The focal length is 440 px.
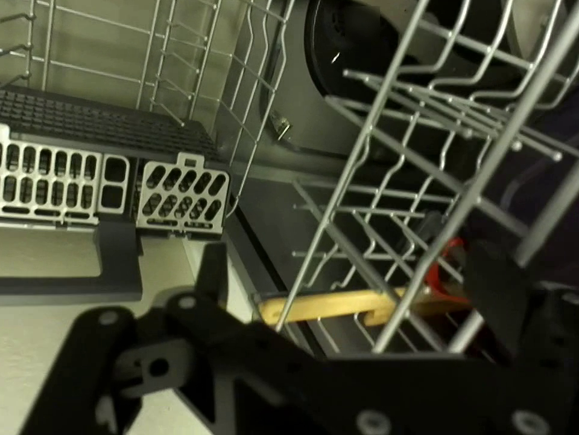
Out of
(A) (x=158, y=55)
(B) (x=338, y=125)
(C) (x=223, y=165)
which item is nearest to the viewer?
(C) (x=223, y=165)

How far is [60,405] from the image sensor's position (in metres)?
0.078

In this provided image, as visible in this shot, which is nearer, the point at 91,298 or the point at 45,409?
the point at 45,409

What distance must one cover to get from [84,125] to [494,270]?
415mm

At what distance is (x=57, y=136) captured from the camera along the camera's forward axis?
1.269 feet

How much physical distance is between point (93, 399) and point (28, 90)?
48.2 centimetres

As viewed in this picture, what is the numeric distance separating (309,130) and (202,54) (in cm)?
21.7

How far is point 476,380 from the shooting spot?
0.302ft

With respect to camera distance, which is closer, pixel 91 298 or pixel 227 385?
pixel 227 385

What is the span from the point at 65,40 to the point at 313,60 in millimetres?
333

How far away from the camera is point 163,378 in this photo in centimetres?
11.3

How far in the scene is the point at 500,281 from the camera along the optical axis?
141mm

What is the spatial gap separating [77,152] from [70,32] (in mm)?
213

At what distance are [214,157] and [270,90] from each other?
0.207m

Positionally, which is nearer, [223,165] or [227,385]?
[227,385]

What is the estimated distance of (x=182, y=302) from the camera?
0.370 ft

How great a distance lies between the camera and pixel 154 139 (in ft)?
1.564

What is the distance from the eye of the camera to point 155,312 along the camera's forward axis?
0.116 metres

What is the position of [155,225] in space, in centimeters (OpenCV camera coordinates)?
(-13.7, 0.8, 44.7)

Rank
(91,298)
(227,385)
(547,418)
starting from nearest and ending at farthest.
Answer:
(547,418) < (227,385) < (91,298)

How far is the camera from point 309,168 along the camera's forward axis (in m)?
0.767

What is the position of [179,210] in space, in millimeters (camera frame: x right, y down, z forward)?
(-116, -7, 459)

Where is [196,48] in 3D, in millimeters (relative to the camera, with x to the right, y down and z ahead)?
(-123, -222, 577)
